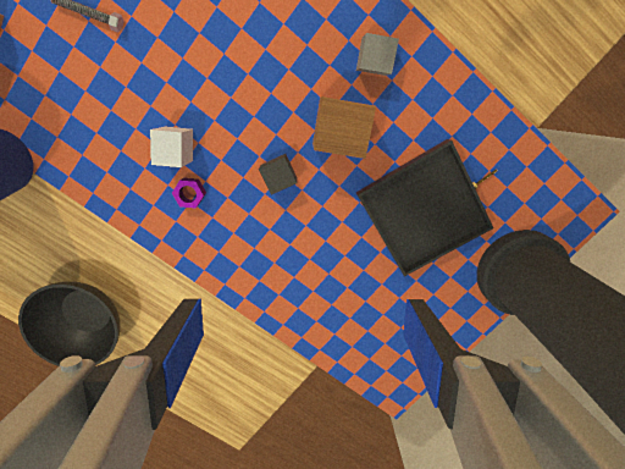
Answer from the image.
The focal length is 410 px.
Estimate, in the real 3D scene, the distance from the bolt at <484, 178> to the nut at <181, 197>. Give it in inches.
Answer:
11.5
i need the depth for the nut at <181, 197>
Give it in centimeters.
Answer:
38.8
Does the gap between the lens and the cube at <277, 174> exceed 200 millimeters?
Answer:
Yes
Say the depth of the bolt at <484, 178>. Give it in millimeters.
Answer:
394
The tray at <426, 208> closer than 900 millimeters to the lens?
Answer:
Yes
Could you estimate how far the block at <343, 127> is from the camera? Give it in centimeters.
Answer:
32.8
